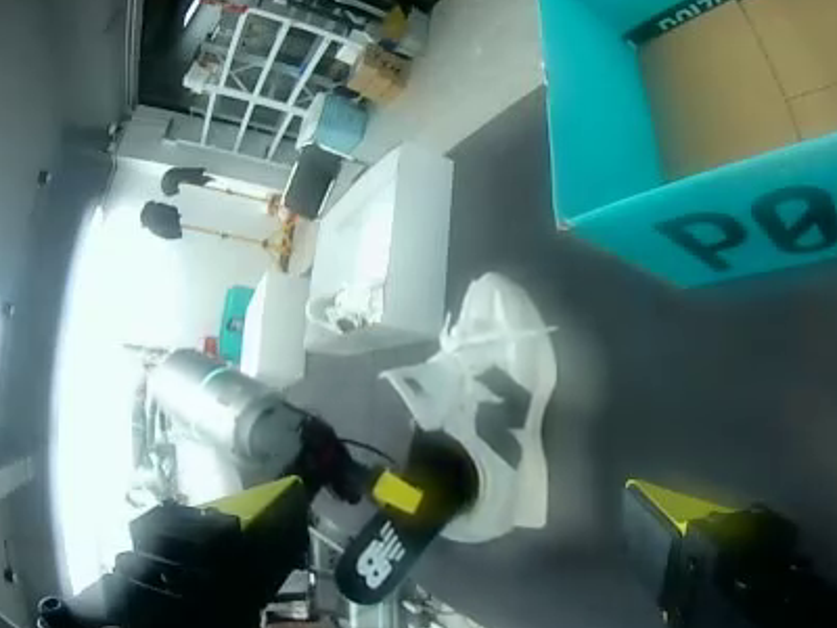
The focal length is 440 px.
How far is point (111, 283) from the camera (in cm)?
338.7
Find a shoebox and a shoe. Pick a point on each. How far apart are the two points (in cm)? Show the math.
Shoebox: at (379, 76), depth: about 286.7 cm
Shoe: at (480, 390), depth: about 42.9 cm
Offset across the image: about 202.5 cm
Depth offset = 286.7 - 42.9 = 243.8 cm
Total distance = sqrt(offset across the image^2 + depth offset^2) = sqrt(202.5^2 + 243.8^2) = 316.9 cm
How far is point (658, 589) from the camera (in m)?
0.080
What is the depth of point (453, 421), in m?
0.399
